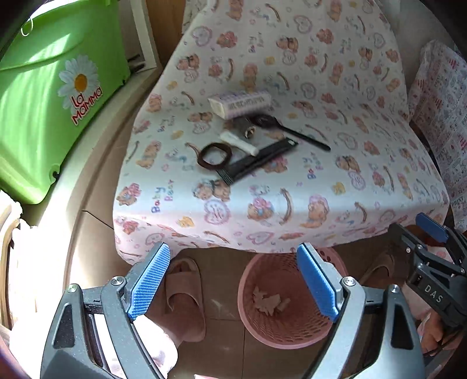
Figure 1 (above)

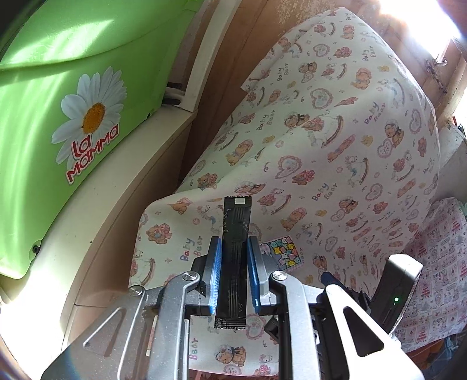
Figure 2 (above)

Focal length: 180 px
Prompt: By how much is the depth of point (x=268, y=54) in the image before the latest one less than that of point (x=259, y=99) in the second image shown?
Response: 3.4in

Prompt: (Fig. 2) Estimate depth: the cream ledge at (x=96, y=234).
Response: 6.2in

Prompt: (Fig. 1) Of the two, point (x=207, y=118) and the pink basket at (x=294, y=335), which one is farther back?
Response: The pink basket at (x=294, y=335)

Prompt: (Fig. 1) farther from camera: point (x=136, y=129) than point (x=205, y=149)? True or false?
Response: True

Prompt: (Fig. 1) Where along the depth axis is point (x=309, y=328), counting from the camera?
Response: 11.8in

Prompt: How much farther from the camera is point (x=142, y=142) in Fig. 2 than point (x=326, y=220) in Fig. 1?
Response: 3.5in

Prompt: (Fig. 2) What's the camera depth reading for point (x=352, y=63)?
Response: 6.6in

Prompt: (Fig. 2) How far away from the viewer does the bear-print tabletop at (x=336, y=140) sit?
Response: 6.5in

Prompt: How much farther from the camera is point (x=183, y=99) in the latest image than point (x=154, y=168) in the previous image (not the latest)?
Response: 5.2in

